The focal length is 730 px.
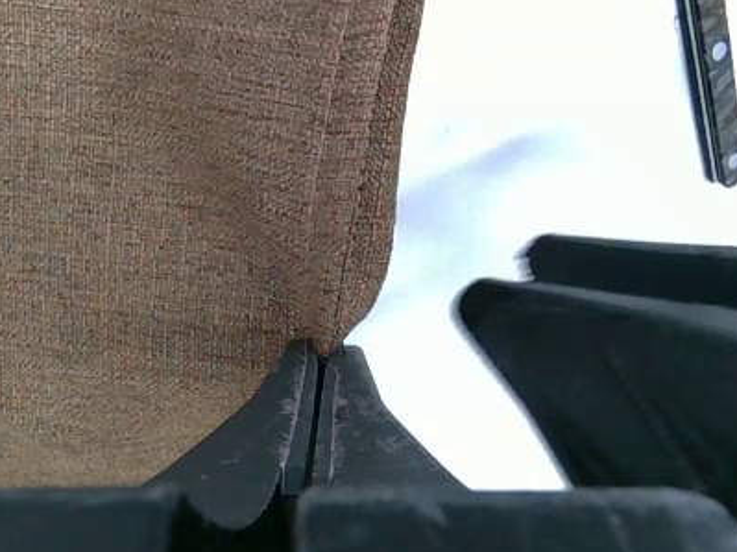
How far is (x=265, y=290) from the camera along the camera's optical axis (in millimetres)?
165

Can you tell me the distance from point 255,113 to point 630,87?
0.489ft

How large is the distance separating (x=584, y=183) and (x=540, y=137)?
0.029 metres

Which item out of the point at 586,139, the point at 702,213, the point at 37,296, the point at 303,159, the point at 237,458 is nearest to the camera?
the point at 237,458

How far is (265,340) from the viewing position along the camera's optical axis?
6.78 inches

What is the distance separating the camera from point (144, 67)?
14.7 centimetres

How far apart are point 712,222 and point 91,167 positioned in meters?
0.239

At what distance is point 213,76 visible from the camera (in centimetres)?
14.4

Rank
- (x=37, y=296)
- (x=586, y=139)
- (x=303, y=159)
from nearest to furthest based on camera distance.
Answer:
(x=303, y=159) → (x=37, y=296) → (x=586, y=139)

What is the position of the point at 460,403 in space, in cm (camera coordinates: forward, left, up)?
(27.1, -3.4, -4.8)

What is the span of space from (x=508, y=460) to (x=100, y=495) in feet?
0.927

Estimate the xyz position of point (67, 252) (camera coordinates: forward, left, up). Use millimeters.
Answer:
(163, 69, 6)

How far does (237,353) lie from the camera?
6.86 inches

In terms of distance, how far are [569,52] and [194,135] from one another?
0.128 m

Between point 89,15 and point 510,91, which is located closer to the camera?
point 89,15

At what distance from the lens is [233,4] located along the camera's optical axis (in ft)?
0.457

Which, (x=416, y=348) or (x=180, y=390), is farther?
(x=416, y=348)

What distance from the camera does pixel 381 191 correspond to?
14.6cm

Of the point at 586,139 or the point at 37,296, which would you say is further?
the point at 586,139

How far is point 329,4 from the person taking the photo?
0.135m

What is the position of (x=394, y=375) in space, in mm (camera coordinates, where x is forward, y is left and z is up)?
(250, -9, -34)

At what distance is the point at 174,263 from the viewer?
0.164 metres

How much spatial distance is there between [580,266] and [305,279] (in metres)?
0.075
